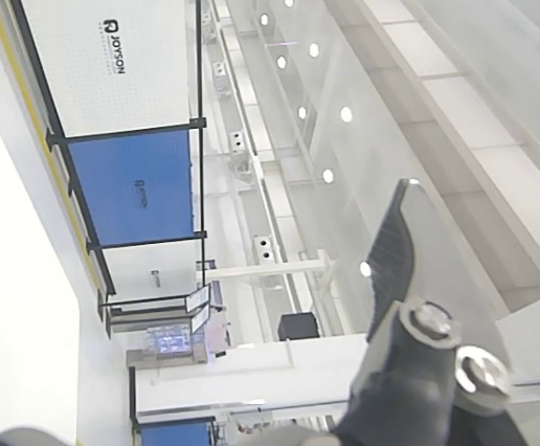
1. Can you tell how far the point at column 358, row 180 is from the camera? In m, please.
about 6.942 m
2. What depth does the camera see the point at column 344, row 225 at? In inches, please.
about 286.4 in
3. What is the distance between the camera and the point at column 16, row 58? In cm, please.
about 212.5 cm
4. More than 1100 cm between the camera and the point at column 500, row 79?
no
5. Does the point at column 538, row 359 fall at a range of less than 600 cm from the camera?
yes
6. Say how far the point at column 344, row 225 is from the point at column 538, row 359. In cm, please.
about 318.4 cm
